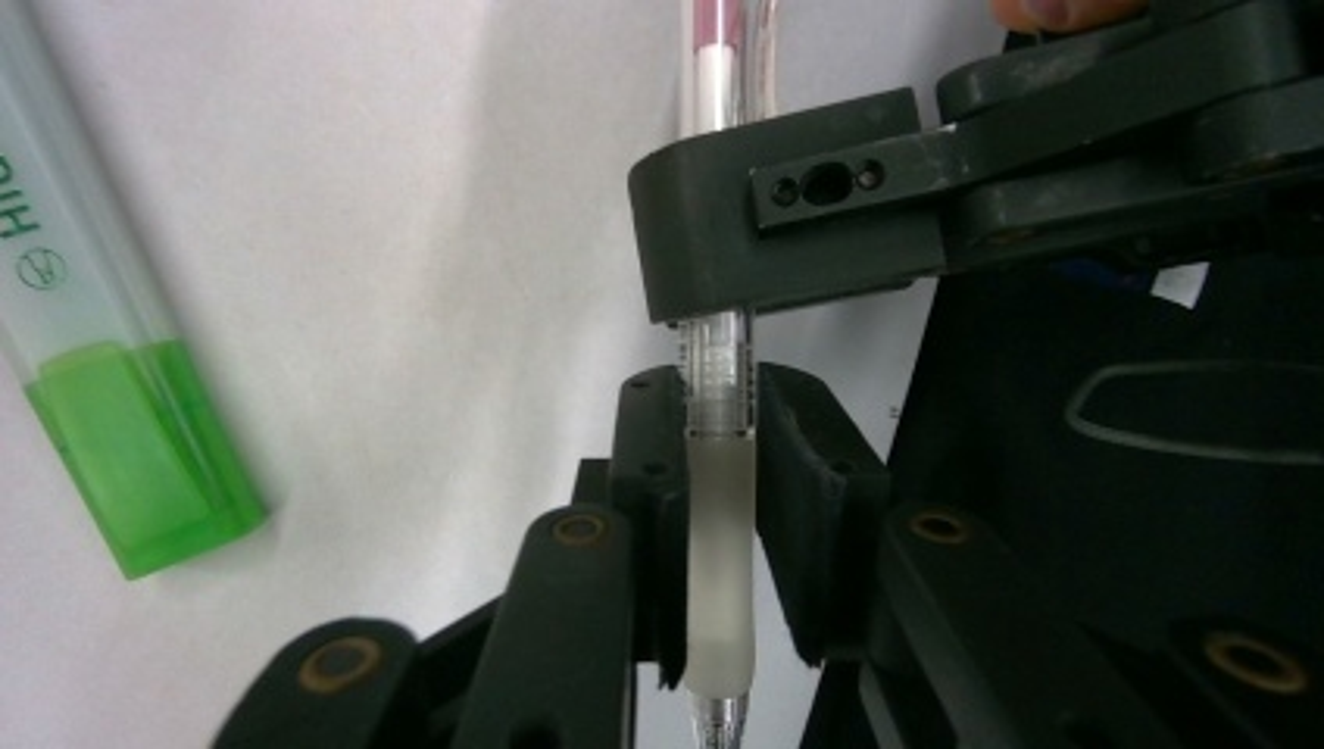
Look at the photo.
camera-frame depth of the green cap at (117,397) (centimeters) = 12
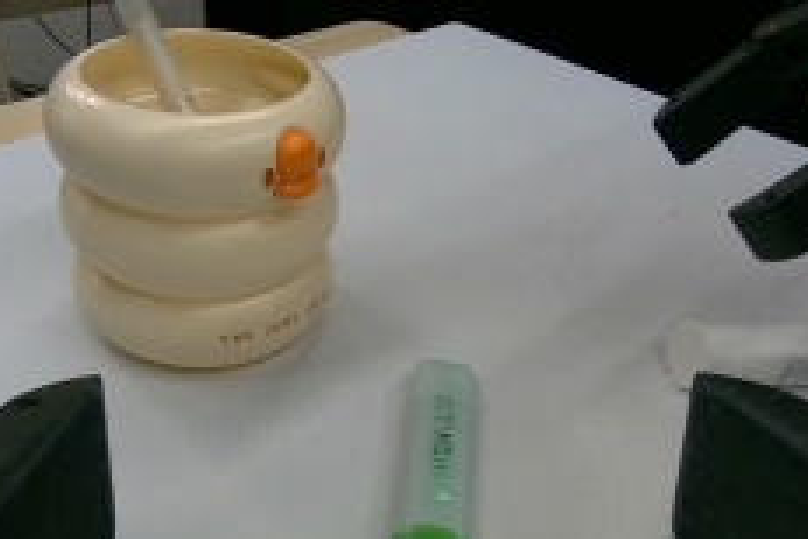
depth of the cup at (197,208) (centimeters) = 24
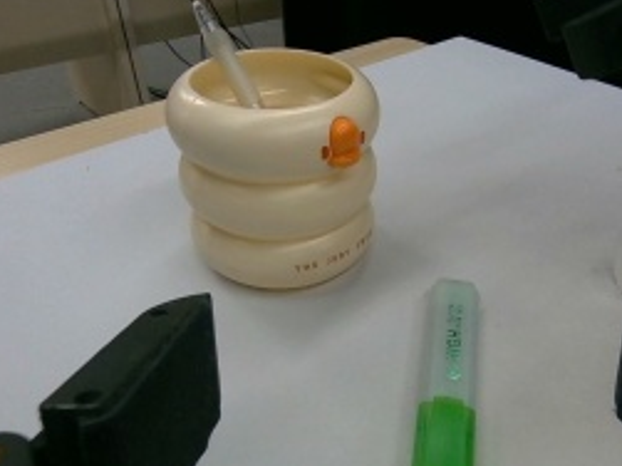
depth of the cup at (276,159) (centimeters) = 23
